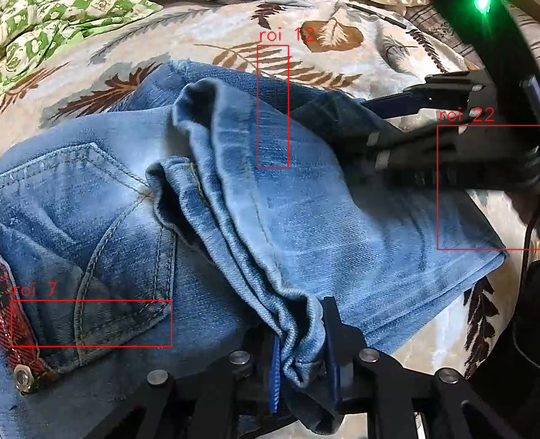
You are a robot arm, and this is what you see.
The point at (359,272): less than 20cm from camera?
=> yep
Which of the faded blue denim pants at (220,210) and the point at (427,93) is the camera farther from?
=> The point at (427,93) is more distant.
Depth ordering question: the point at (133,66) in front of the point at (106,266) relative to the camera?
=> nope
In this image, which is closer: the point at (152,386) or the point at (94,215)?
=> The point at (152,386), I think.
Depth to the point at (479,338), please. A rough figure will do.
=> Approximately 14cm.
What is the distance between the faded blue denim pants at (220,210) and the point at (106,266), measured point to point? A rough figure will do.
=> About 6cm, straight-line.
